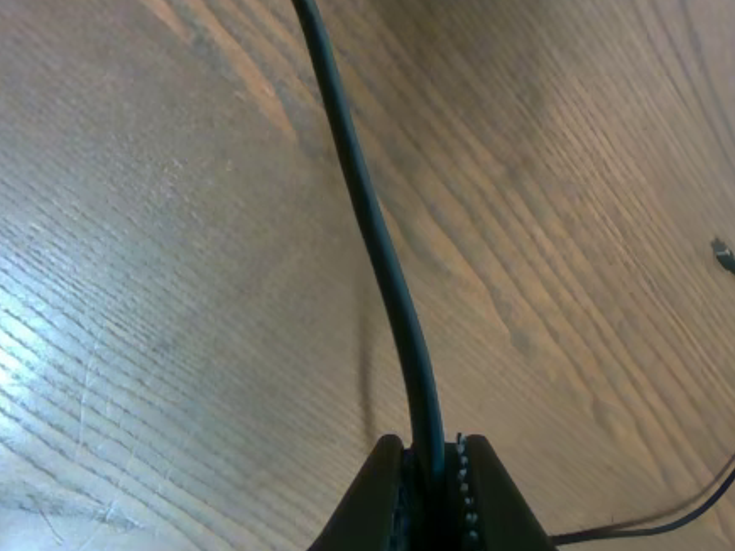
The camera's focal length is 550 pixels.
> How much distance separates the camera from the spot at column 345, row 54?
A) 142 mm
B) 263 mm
B
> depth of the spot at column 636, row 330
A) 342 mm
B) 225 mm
A
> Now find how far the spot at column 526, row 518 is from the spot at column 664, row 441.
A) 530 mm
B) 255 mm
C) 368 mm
C
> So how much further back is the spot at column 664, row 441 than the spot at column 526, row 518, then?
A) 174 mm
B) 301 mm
B
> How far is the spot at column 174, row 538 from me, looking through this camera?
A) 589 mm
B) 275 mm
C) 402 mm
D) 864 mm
B
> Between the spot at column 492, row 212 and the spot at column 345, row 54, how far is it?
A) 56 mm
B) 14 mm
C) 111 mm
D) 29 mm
C
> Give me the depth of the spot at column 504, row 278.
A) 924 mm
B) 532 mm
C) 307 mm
C
